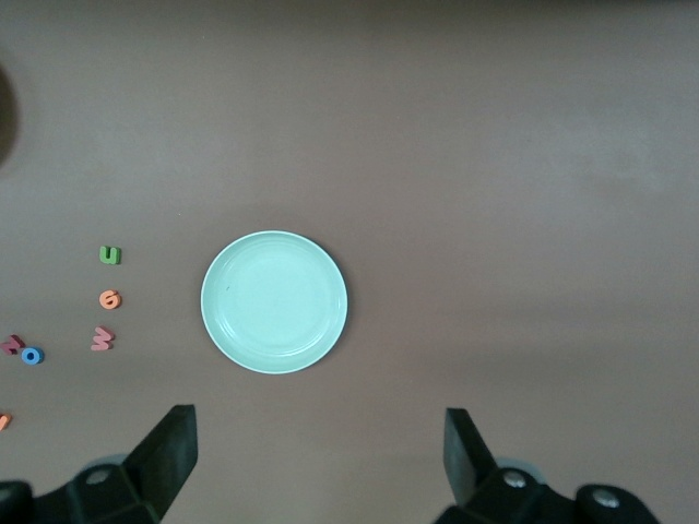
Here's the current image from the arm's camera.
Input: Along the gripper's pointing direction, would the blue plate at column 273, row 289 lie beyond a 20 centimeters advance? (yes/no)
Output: Yes.
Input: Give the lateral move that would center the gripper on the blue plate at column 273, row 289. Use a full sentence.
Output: The lateral offset of the blue plate at column 273, row 289 from the gripper fingertips is 0.095 meters left.
